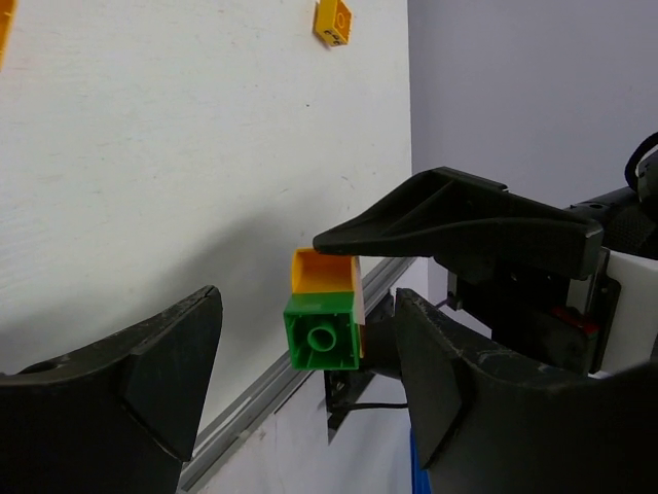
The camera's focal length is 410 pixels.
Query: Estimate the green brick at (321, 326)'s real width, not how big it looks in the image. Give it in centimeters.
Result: 3.3 centimeters
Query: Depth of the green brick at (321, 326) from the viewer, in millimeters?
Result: 180 millimeters
